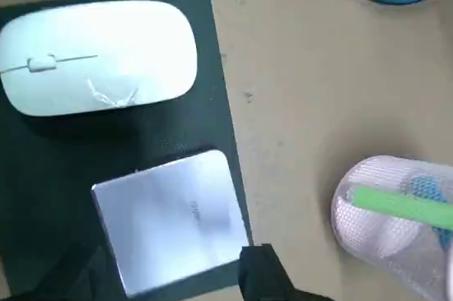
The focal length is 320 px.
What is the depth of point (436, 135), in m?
0.242
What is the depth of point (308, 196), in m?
0.230
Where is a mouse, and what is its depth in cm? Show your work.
Position in the image: (119, 54)
Endpoints: (90, 3), (103, 109)
Span in pixels = sqrt((103 - 90)**2 + (109 - 3)**2) = 107 px
Real span ~ 5.7 cm
Depth = focal length * real span / span in pixels = 320 * 5.7 / 107 = 17.0 cm
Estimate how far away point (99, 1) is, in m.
0.191
